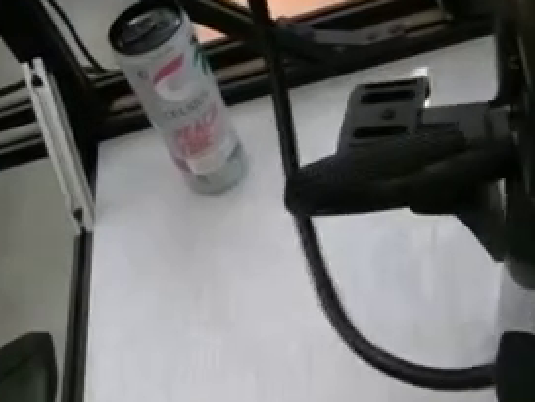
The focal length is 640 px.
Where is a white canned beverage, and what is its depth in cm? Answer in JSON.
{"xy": [153, 42], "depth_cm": 42.0}
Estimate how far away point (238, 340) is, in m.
0.463
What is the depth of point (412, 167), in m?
0.239
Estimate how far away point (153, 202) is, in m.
0.558
